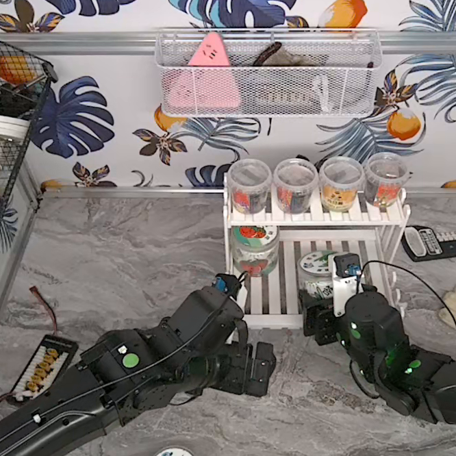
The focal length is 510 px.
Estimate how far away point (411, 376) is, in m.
0.65
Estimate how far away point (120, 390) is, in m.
0.48
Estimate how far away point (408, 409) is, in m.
0.63
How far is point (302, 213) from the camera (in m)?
0.82
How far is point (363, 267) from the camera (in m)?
0.74
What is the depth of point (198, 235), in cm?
115.7
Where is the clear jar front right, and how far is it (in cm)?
(342, 179), 79.2 cm
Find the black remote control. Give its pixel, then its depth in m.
(418, 242), 1.137 m
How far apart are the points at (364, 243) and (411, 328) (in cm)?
19.4
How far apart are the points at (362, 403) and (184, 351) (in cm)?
49.2
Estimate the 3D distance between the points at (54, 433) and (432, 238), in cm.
91.3
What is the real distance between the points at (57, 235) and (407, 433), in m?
0.84
